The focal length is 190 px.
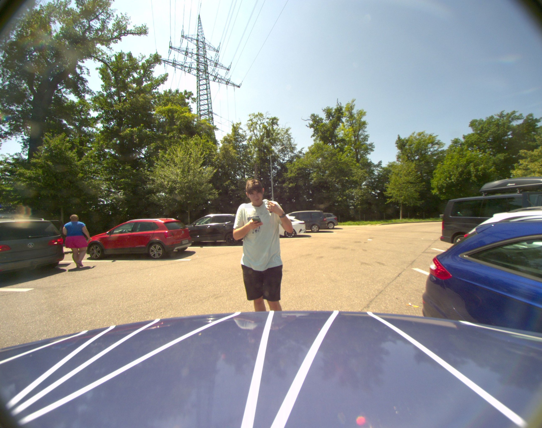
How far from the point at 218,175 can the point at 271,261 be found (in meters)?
24.6

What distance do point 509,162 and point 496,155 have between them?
434cm

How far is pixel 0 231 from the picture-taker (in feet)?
16.1

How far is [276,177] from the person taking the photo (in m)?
29.2

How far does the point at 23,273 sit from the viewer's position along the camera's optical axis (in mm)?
4986

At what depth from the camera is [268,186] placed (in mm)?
28635

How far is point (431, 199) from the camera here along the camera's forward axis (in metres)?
37.1

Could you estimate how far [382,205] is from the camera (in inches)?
1353

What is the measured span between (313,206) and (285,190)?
528 cm

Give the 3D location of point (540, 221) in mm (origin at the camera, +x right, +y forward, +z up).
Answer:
(4299, 3054, -78)

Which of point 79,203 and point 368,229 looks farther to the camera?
point 368,229

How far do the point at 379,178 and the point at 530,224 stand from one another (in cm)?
3853

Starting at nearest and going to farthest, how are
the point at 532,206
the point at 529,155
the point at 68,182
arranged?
the point at 532,206, the point at 68,182, the point at 529,155

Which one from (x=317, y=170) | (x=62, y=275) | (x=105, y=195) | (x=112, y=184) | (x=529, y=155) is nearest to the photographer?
(x=62, y=275)

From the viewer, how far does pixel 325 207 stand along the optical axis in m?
29.9

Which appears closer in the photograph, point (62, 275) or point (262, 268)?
point (262, 268)

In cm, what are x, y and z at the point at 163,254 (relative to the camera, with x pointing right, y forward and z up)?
(-387, 678, -136)

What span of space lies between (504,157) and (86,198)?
2868 inches

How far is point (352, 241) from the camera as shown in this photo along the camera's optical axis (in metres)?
10.5

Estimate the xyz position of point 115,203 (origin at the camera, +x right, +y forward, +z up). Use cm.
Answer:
(-1643, 2004, 132)

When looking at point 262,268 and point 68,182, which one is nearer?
point 262,268

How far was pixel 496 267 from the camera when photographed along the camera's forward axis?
140 centimetres

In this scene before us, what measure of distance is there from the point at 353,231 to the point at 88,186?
64.3 feet
